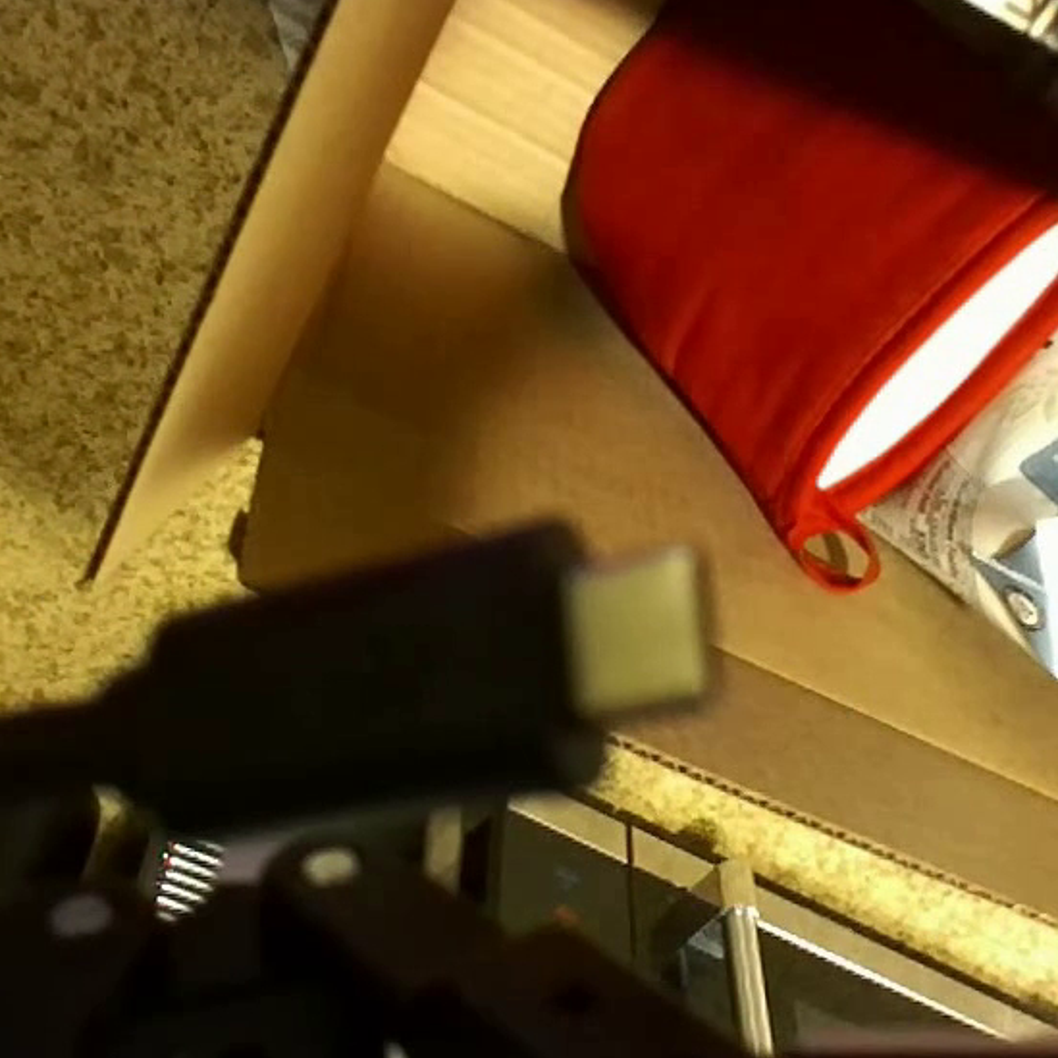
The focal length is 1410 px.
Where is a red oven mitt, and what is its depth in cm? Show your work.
Pixel: (846, 226)
Edge pixels: (684, 402), (958, 43)
Apparent size = √((958 - 684)² + (402 - 43)²) = 452 px
Physical size ≈ 14.2 cm
Distance = focal length · physical size / apparent size = 1410 · 14.2 / 452 = 44.3 cm
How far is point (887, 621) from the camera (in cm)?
45.6
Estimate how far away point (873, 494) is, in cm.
45.7
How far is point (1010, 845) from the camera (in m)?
0.39
